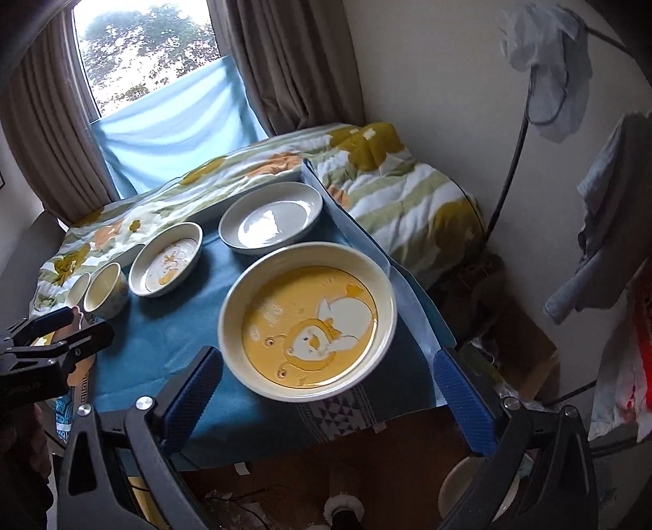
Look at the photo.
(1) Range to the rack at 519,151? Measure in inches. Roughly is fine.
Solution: 16 inches or so.
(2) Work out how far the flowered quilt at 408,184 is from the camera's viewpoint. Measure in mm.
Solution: I'd estimate 775 millimeters.
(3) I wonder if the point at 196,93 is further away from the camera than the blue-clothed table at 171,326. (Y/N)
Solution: Y
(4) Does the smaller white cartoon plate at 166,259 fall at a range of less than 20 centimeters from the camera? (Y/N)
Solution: N
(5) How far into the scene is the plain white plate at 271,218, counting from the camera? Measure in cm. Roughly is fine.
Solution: I'd say 44 centimeters.
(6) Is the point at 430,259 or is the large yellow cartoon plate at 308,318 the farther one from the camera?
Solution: The point at 430,259, by depth.
